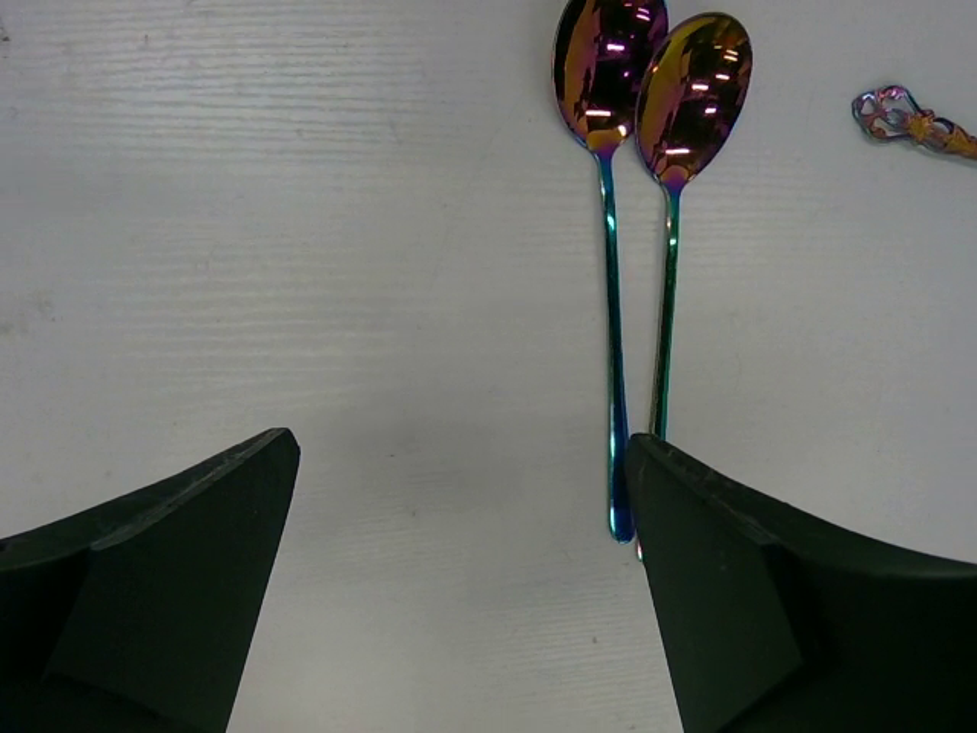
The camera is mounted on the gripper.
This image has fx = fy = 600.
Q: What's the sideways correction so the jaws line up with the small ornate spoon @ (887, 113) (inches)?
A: right 6.2 inches
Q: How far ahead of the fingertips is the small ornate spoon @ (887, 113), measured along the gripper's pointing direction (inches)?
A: 5.4 inches
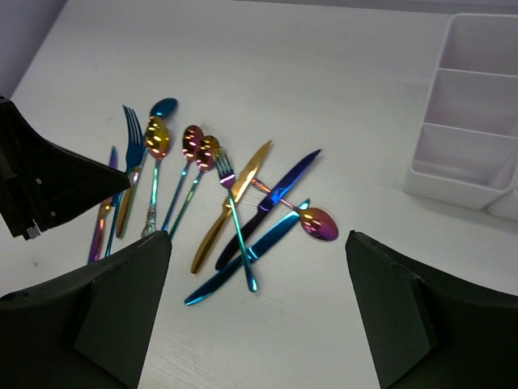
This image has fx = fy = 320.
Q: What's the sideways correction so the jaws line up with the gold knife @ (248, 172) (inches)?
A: left 0.5 inches
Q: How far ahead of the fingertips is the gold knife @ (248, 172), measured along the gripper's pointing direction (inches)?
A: 9.6 inches
